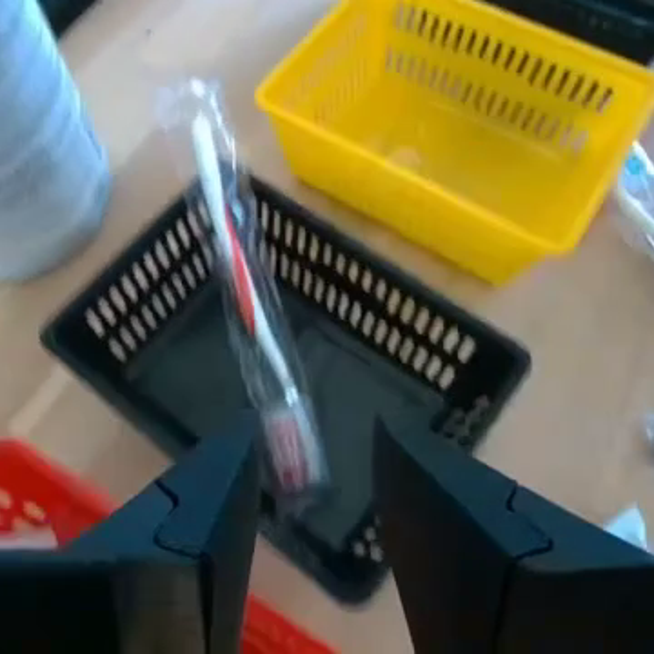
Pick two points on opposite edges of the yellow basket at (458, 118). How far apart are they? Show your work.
Real size ~ 15.1 cm
Opposite edges: (308, 38), (604, 193)
Apparent size = sqrt((604 - 308)**2 + (193 - 38)**2) = 334 px
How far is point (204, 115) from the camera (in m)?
0.249
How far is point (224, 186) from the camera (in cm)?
24.1
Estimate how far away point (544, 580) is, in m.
0.052
